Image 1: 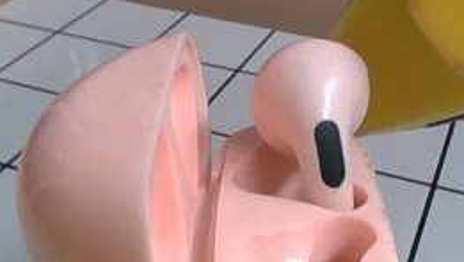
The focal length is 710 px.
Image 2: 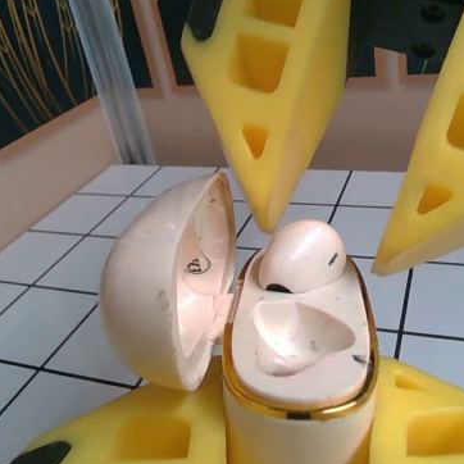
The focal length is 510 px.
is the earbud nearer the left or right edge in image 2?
right
